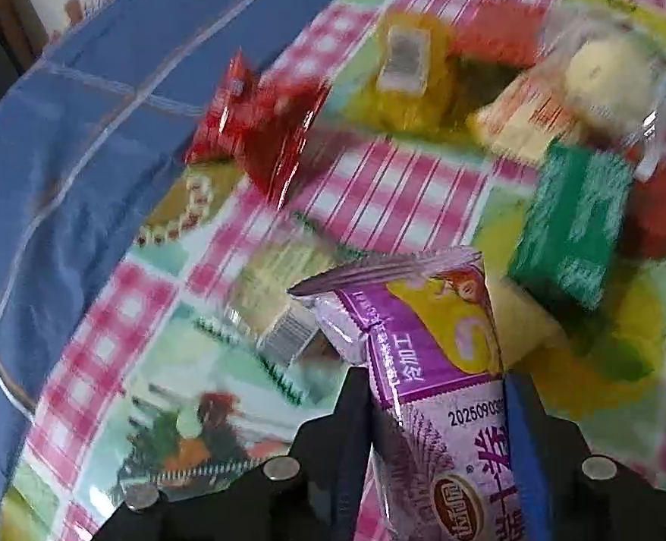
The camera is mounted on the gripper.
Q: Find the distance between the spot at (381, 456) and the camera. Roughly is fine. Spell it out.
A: Eleven centimetres.
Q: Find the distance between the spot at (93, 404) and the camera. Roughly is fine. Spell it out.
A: Twenty-one centimetres.
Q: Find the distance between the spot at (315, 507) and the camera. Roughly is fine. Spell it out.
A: Seven centimetres.
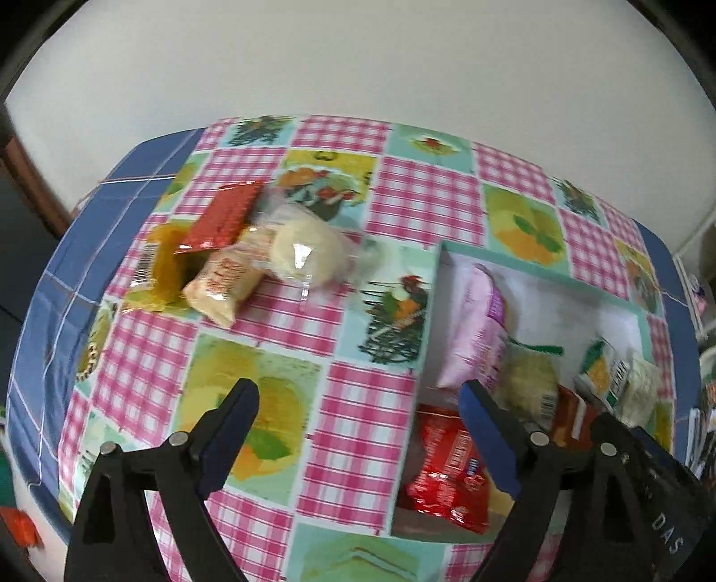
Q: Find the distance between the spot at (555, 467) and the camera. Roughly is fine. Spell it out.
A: Five centimetres.
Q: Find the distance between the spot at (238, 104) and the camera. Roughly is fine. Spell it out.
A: Thirty-three centimetres.
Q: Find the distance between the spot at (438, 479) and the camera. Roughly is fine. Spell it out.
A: Thirteen centimetres.
